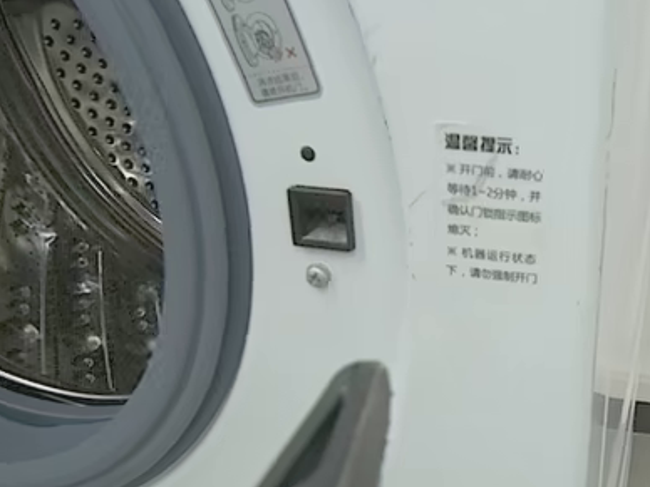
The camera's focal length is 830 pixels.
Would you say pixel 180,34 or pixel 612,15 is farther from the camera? Probably pixel 180,34.
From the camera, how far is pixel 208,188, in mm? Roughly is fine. Approximately 311 mm.
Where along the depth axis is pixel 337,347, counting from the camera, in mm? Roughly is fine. Pixel 337,347 sits about 319 mm away.
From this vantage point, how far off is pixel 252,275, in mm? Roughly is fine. Around 326 mm.
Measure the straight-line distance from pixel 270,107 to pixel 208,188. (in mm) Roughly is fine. About 39 mm apart.
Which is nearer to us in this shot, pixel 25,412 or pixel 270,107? Pixel 270,107, I think.
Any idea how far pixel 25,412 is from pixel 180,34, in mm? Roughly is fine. Looks like 284 mm.
